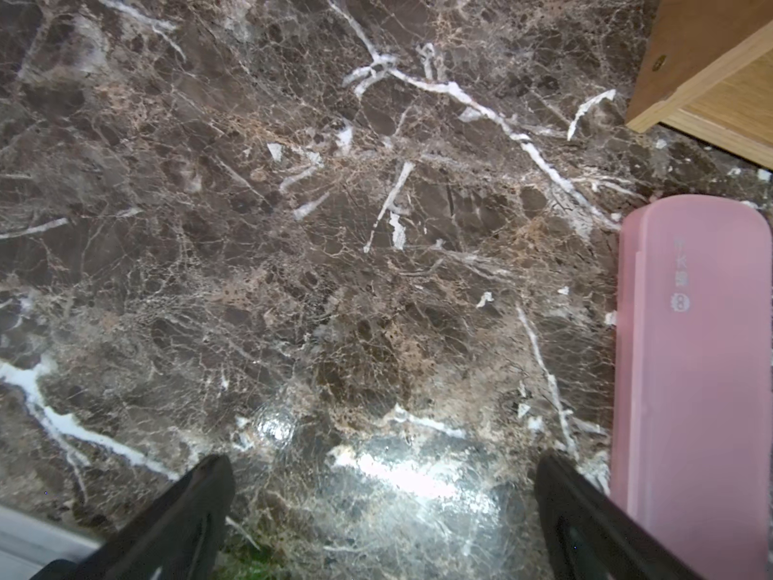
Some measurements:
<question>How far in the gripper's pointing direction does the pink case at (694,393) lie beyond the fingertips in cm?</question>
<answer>~6.9 centimetres</answer>
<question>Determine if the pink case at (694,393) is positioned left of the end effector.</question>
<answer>no</answer>
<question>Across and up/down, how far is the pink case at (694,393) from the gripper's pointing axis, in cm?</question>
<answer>16.8 centimetres right and 3.8 centimetres down</answer>
